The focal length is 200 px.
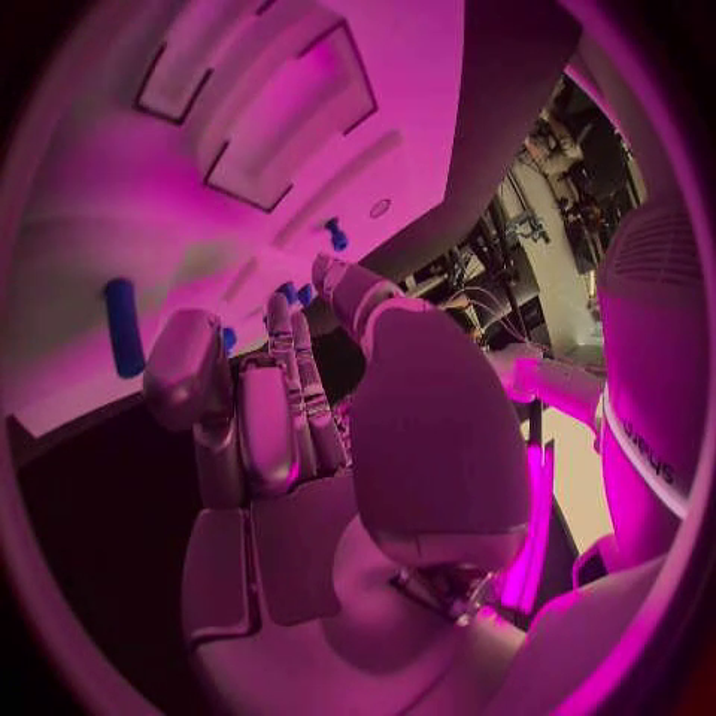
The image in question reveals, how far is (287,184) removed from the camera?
0.266 ft

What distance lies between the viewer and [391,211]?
188mm

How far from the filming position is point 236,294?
168 mm

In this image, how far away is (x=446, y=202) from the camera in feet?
0.785

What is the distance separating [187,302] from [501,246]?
751mm

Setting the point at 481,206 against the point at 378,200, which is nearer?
the point at 378,200

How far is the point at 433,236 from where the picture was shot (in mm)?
372

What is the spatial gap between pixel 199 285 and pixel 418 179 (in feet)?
0.669

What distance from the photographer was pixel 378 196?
153 millimetres

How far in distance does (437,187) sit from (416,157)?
0.079m

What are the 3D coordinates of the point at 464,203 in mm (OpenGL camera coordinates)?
(188, 208, -273)

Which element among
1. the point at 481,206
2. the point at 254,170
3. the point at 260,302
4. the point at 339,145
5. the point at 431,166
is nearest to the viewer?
the point at 254,170

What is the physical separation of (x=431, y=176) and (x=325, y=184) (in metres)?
0.122

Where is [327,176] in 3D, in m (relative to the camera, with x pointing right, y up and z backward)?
(-0.017, 0.092, -0.108)

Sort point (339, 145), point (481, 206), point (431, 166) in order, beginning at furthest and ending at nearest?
point (481, 206)
point (431, 166)
point (339, 145)

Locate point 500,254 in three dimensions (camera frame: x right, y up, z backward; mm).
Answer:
(457, 256, -498)

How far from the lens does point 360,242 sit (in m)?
0.221

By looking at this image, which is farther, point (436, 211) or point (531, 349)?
point (531, 349)

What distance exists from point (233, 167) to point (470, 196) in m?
0.340

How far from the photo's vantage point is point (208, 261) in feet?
0.360

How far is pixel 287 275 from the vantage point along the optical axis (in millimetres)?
192

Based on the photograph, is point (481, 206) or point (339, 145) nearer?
point (339, 145)

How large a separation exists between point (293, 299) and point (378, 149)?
0.139m
